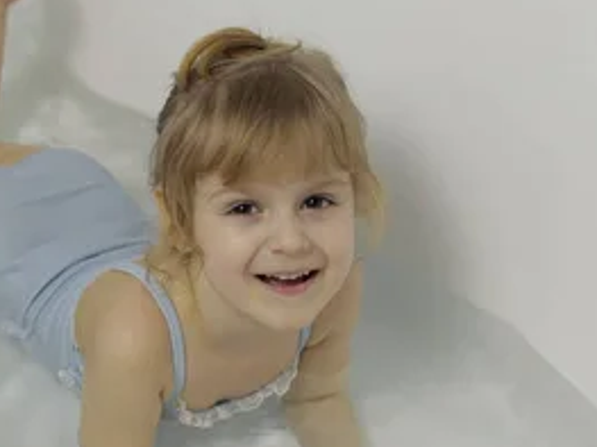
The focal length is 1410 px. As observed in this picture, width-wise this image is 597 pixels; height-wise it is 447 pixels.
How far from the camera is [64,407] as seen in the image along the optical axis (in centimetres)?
115

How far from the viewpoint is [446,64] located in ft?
3.72

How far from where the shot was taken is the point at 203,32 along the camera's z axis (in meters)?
1.27

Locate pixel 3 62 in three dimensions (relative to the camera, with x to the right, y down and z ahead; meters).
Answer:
(-0.29, -0.16, 1.36)

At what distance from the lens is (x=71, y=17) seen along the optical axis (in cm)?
136

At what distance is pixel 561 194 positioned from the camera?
3.65ft

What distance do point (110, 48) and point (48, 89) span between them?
85mm

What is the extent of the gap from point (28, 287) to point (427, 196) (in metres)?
0.34

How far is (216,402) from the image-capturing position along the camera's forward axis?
3.58 feet

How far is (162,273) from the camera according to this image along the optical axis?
3.37 feet

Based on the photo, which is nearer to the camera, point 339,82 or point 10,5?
point 339,82

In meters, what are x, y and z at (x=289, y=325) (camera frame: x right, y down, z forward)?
(-0.01, 0.07, 0.94)

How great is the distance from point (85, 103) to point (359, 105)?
1.06 feet

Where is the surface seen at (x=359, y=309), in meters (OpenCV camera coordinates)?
(0.05, 0.07, 1.18)

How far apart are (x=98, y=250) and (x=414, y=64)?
0.97 ft

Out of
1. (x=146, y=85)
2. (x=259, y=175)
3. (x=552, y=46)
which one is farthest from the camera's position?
(x=146, y=85)

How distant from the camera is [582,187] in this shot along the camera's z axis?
43.4 inches

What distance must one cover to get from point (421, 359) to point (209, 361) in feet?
0.80

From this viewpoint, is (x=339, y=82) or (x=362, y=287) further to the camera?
(x=362, y=287)

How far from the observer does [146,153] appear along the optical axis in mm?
1338

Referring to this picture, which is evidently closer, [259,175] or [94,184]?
[259,175]

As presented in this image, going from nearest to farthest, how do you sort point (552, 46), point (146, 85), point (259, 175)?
point (259, 175)
point (552, 46)
point (146, 85)

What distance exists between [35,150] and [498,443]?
0.46m
